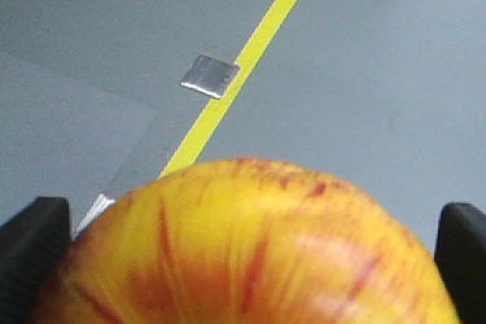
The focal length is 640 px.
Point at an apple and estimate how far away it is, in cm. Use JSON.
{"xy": [243, 288], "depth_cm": 8.7}
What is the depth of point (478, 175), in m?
1.365
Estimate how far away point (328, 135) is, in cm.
145.4
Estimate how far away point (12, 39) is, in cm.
171.8
